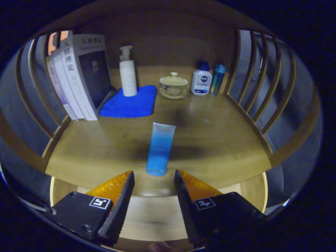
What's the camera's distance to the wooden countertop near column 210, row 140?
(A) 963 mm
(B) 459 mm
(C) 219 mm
(C)

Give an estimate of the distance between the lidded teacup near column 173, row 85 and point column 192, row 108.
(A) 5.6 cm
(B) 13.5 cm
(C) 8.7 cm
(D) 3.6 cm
(C)

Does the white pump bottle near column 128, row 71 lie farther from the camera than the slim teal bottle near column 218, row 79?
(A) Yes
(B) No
(B)

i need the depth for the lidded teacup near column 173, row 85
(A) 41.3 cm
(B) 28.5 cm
(B)

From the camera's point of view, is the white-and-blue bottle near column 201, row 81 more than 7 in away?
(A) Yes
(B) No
(A)

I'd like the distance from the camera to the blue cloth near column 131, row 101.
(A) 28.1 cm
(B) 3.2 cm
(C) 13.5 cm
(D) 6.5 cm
(A)

